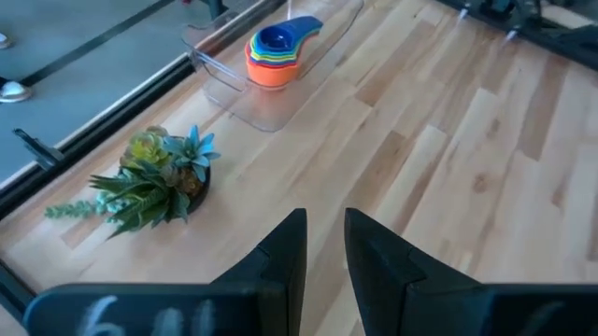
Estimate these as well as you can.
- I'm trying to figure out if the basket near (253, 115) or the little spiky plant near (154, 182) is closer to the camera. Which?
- The little spiky plant
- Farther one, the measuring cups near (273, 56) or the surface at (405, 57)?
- The surface at (405, 57)
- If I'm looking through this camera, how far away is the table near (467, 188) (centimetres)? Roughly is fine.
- 44 centimetres
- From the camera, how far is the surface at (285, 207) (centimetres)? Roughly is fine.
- 40 centimetres
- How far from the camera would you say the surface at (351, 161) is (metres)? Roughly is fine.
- 0.44 metres
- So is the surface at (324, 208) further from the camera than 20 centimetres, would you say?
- Yes
